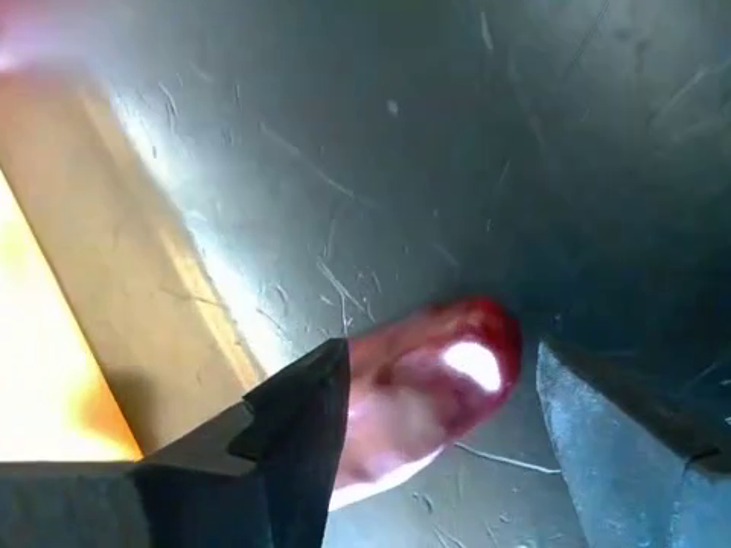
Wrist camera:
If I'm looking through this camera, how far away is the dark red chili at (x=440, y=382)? 11.5 cm
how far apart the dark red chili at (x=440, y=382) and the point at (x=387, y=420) 1.7 cm
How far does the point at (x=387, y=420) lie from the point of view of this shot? 12.0 cm
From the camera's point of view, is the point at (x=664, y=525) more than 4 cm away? yes
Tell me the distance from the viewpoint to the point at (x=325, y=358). 9.4 cm
